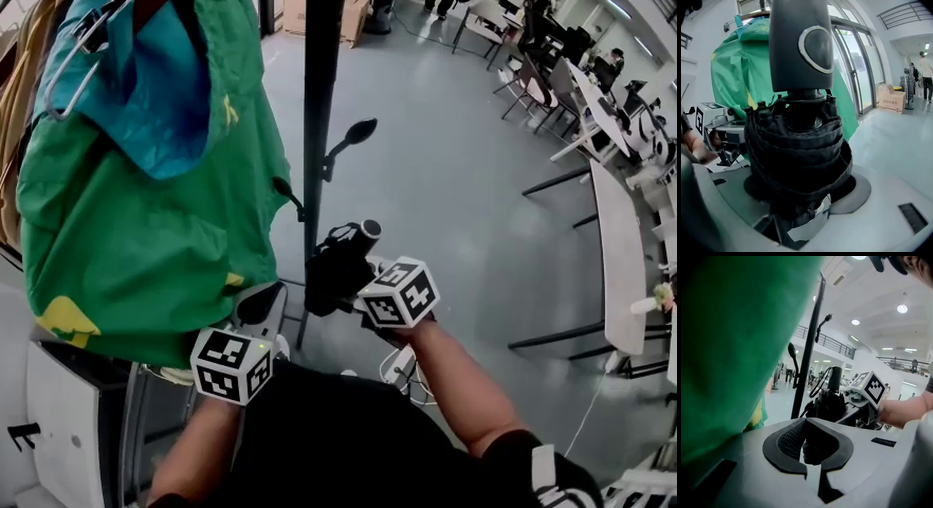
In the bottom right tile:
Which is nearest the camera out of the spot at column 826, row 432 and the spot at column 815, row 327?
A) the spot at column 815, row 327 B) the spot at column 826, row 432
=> B)
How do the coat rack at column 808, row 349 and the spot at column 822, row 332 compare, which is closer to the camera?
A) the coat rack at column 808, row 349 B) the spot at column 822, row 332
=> A)
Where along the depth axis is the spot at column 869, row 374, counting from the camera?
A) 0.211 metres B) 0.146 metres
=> B)
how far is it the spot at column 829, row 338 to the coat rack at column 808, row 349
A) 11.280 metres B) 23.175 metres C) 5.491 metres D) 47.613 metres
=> C)
